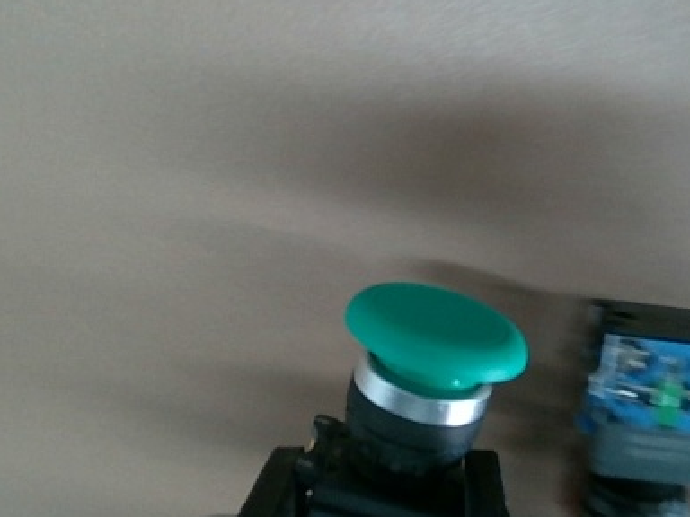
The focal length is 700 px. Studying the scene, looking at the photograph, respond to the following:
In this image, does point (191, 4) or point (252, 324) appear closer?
point (191, 4)

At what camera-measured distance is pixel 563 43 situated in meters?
0.171

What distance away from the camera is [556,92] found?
17.5 centimetres

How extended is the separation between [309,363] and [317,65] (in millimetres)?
87

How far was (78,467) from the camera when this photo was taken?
9.55 inches

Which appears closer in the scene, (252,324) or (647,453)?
(647,453)

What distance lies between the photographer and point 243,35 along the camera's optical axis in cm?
19.1

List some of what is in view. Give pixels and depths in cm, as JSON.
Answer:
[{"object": "red-capped button", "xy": [658, 417], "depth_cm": 16.3}]

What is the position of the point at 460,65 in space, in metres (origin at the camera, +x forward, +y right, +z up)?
(0.179, 0.030, 0.051)

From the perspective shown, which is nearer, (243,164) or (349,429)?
(349,429)

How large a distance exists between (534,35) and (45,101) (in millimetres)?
139

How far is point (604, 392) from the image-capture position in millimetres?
165

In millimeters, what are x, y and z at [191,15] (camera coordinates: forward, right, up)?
(193, -41, 66)

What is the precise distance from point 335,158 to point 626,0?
0.086 metres

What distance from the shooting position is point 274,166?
19.8 centimetres

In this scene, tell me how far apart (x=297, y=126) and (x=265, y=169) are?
0.051 ft

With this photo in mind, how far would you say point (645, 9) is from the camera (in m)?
0.164

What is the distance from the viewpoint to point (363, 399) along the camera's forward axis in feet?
0.462
